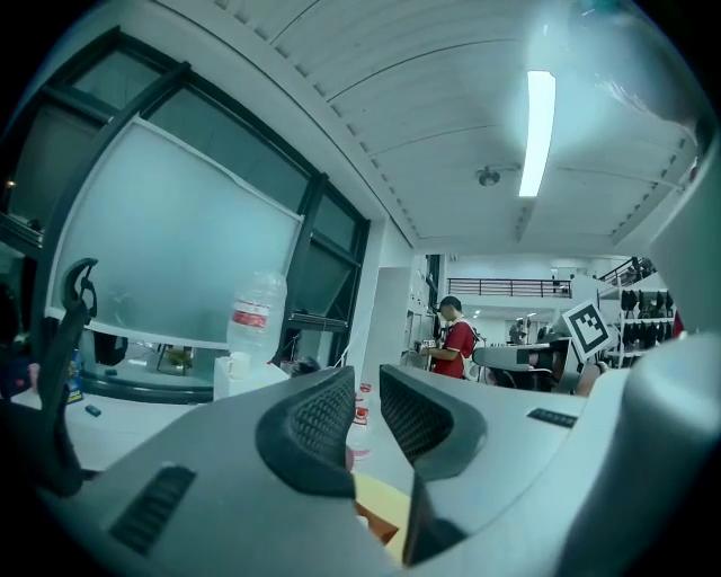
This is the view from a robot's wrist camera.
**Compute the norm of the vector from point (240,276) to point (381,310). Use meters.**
1.393

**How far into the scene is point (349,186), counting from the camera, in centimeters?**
173.0

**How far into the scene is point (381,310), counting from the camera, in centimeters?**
187.6

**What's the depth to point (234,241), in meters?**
1.025

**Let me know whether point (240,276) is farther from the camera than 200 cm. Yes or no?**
No

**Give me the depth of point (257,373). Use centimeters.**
63.6

